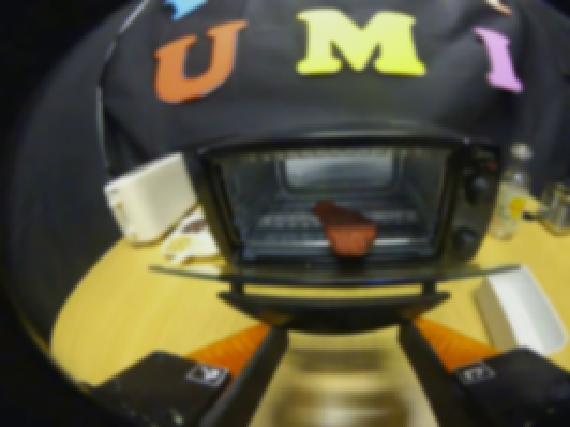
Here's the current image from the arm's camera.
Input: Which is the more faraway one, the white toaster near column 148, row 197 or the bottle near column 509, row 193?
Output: the white toaster
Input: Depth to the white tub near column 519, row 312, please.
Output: 11.9 centimeters
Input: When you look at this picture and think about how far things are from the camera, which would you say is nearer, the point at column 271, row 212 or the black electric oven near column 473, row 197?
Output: the black electric oven near column 473, row 197
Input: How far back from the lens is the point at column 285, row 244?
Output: 28.6 centimeters
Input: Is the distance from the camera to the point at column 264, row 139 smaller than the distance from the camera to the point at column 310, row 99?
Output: yep
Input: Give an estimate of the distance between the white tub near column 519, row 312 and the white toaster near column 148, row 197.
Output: 61.0 centimeters
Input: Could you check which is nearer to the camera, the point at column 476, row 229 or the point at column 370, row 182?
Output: the point at column 476, row 229
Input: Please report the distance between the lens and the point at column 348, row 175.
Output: 42.6 centimeters
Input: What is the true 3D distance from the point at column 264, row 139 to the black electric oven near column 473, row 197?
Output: 20.9 centimeters
